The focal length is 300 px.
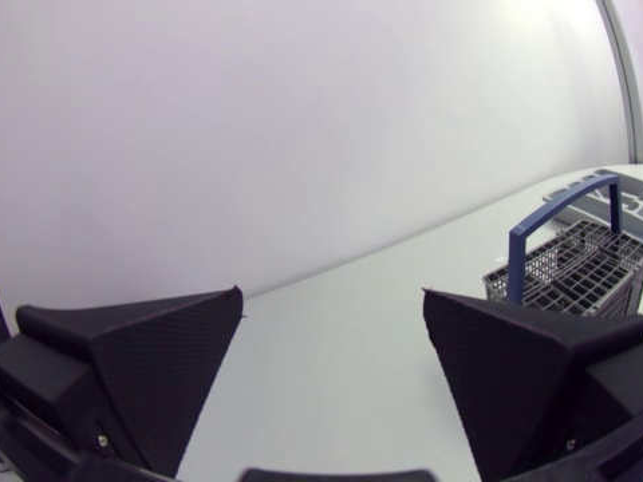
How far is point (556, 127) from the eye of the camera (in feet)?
2.504

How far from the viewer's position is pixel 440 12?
2.011ft

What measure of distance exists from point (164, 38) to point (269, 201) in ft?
1.725

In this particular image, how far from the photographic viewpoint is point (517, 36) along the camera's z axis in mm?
647

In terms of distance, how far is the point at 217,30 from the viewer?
0.583 metres

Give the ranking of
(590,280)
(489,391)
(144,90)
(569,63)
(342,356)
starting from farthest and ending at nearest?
(569,63), (144,90), (342,356), (590,280), (489,391)

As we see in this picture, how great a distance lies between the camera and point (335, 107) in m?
0.686

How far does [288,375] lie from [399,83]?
0.709 meters

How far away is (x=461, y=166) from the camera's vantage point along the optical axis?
0.774 meters

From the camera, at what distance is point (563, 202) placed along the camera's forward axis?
0.239 metres

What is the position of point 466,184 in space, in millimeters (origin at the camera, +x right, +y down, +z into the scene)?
(418, -159, 792)

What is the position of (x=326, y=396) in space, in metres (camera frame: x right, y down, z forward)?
(0.005, 0.238, 0.419)

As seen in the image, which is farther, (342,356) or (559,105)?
(559,105)

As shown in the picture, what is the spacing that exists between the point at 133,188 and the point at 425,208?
2.625ft

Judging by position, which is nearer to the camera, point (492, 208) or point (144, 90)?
point (144, 90)

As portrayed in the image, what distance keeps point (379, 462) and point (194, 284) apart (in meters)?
0.678

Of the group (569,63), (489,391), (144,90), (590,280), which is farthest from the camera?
(569,63)

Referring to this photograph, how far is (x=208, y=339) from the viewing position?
0.081 m

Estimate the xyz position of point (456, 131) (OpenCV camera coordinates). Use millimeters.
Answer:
(370, -298, 739)

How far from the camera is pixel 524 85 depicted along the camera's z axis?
2.315 feet

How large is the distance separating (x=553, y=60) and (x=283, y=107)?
950 mm

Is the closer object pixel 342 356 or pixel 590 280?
pixel 590 280

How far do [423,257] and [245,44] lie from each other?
2.210 ft
